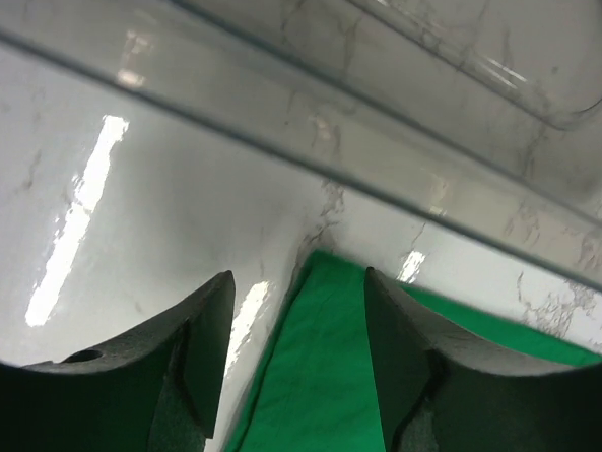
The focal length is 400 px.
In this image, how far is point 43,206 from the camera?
13.3 cm

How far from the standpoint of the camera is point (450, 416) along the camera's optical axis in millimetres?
62

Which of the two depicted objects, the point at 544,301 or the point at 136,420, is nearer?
the point at 136,420

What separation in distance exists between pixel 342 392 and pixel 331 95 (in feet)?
0.445

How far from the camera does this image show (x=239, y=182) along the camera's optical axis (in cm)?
14.9

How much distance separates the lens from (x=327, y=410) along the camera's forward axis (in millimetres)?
190

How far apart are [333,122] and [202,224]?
63 millimetres

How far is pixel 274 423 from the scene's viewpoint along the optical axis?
0.183m

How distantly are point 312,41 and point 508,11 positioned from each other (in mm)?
84

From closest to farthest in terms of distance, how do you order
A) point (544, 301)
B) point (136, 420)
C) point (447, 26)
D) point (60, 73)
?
point (136, 420) → point (60, 73) → point (447, 26) → point (544, 301)

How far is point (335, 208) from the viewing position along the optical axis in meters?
0.164

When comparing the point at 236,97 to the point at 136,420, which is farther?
the point at 236,97

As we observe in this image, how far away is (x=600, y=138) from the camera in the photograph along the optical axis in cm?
19.2

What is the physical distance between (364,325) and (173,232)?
94mm

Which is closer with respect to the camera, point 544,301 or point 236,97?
point 236,97

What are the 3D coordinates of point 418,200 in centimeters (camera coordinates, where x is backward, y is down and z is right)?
(-17.3, -1.1, 5.1)

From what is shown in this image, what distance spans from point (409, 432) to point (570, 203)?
169 millimetres

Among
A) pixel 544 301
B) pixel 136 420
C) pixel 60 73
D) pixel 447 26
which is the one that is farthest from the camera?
pixel 544 301

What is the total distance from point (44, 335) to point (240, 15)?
0.134m

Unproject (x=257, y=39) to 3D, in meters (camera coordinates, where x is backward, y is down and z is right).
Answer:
(-0.137, -0.064, -0.015)

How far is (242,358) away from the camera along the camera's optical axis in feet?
0.560

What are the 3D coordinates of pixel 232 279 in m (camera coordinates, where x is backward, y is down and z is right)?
(-0.145, 0.020, -0.025)

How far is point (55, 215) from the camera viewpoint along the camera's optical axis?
135mm
